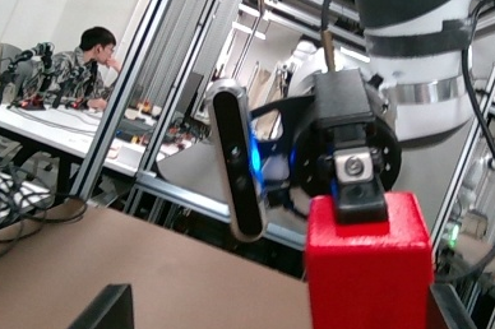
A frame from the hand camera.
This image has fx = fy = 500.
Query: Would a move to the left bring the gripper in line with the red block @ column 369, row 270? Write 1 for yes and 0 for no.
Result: 0
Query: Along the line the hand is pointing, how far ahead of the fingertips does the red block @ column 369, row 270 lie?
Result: Approximately 64 millimetres
